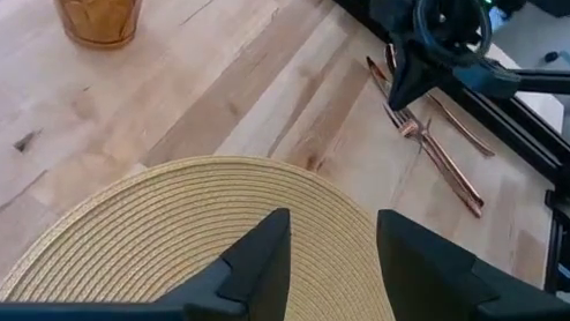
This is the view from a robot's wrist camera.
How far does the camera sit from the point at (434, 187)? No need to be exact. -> 43cm
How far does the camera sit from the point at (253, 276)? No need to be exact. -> 7cm
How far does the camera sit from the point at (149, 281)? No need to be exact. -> 28cm
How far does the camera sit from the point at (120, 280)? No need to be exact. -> 27cm
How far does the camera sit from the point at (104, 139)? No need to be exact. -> 31cm
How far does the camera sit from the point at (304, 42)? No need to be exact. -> 44cm
